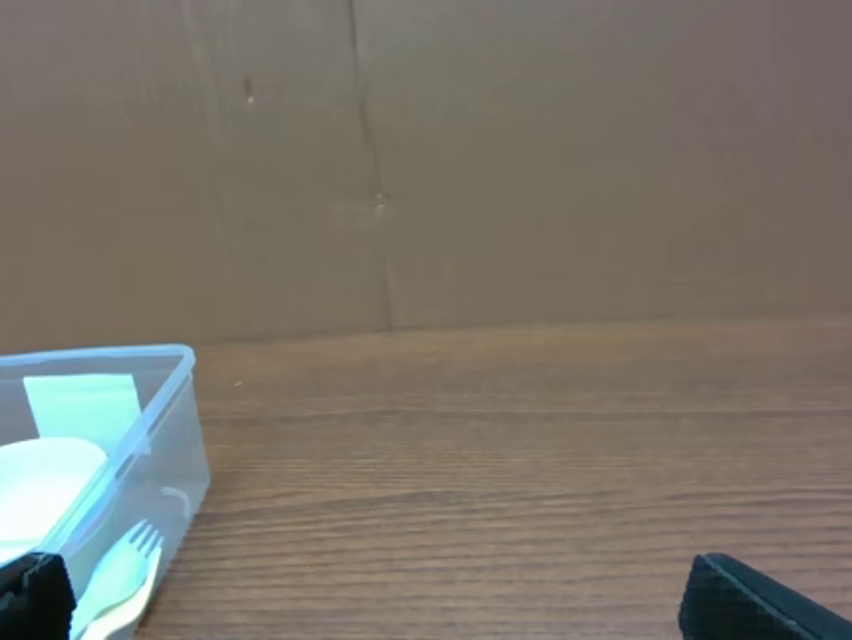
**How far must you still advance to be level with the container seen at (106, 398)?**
0.310 meters forward.

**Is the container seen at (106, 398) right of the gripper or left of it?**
left

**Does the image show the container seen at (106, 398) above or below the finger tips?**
Above.

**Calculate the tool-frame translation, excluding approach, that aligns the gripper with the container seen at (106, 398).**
0.179 meters left, 0.136 meters down.

